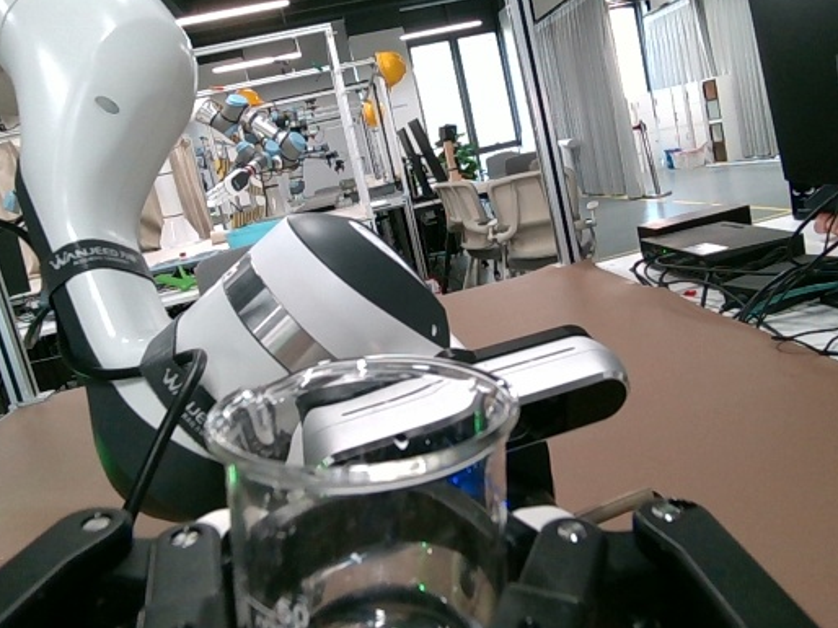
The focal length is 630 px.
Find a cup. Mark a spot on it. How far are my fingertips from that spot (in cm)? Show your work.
Where the fingertips would meet: pixel (394, 470), depth: about 16.4 cm
Cup: pixel (375, 441), depth: about 12.5 cm
Ahead = object depth - fingertip depth = 12.5 - 16.4 = -3.9 cm
Right of the fingertips: about -0.1 cm
Down from the fingertips: about -2.0 cm
Straight-line distance = sqrt(ahead^2 + right^2 + down^2) = sqrt((-3.9)^2 + (-0.1)^2 + (-2.0)^2) = 4.4 cm
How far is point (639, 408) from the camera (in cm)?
66.5
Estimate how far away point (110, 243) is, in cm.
39.4
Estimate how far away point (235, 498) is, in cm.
10.2
